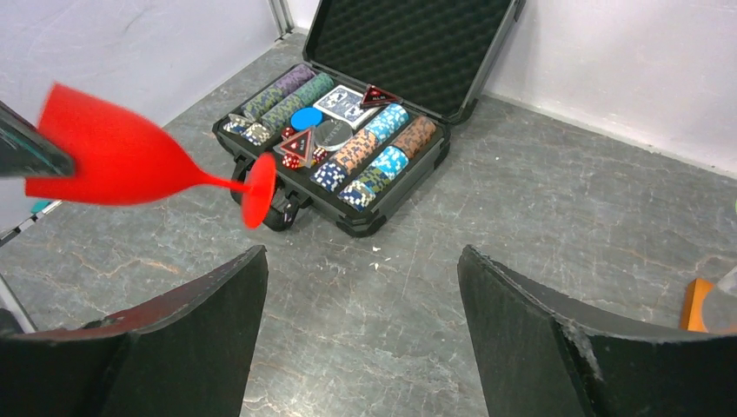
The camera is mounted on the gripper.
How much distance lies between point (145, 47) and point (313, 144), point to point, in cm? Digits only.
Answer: 42.4
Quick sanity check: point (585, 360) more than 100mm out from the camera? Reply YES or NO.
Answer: NO
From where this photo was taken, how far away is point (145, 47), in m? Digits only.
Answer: 0.700
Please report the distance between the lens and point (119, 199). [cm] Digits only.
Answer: 28.1
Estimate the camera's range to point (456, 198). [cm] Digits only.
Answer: 53.1
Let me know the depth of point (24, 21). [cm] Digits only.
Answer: 55.7
